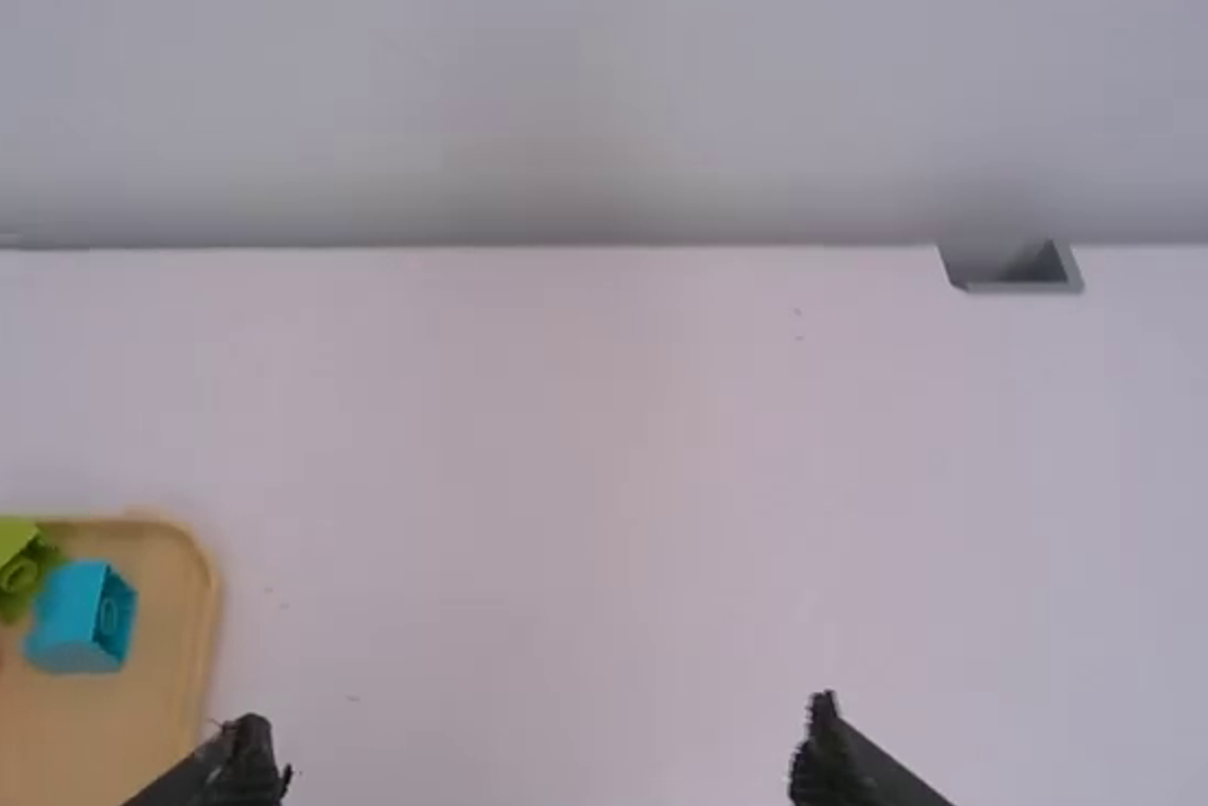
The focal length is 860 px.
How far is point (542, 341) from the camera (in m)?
0.40
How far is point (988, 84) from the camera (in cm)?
37.5
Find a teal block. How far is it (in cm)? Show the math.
Location: (84, 610)
Edge pixels: (72, 671), (91, 561)
Size in pixels = sqrt((91 - 72)^2 + (671 - 561)^2) = 112 px
True size ≈ 4.1 cm
Distance from the camera = focal length * true size / size in pixels = 860 * 4.1 / 112 = 31.5 cm
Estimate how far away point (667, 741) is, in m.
0.31
